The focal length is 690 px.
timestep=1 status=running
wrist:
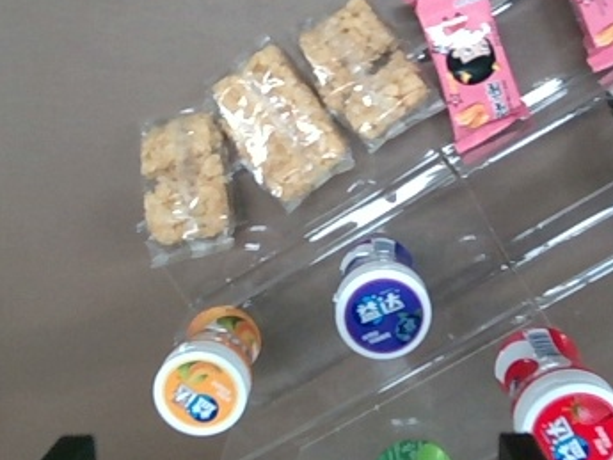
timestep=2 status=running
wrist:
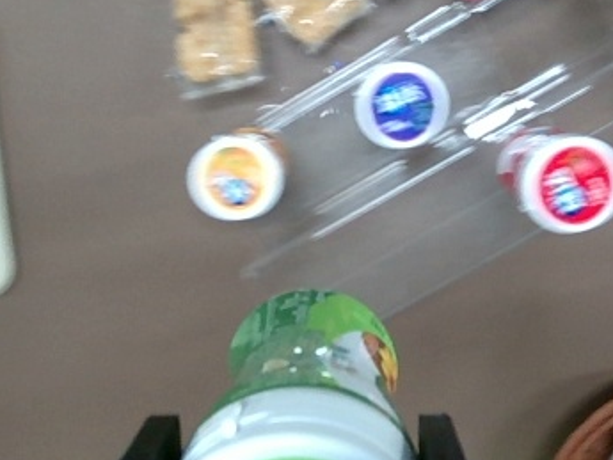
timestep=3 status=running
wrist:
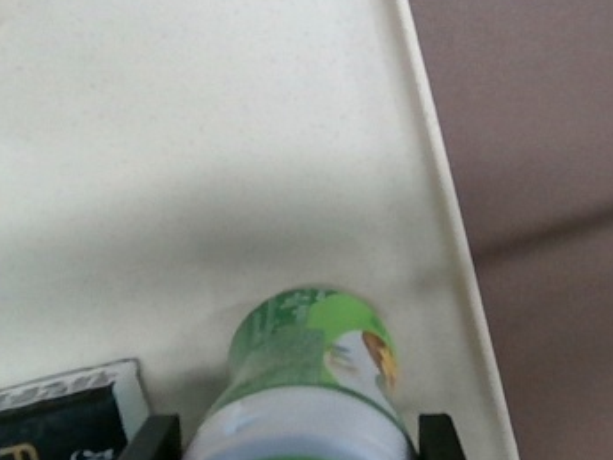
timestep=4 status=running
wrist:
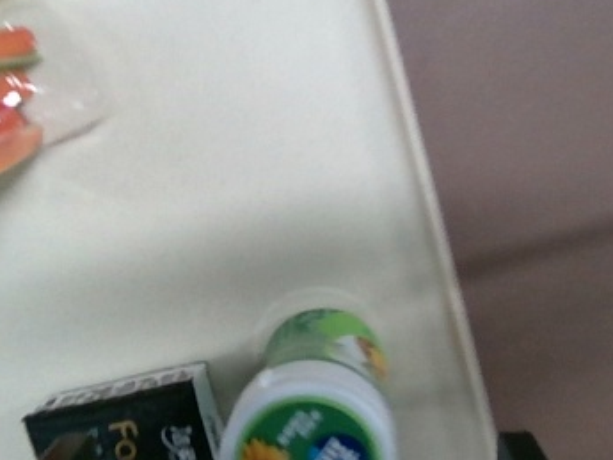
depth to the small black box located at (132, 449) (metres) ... 0.280
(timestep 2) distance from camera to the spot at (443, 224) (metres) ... 0.618
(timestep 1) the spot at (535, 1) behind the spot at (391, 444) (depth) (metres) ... 0.068
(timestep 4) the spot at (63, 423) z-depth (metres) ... 0.282
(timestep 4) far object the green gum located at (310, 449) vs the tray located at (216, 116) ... tray
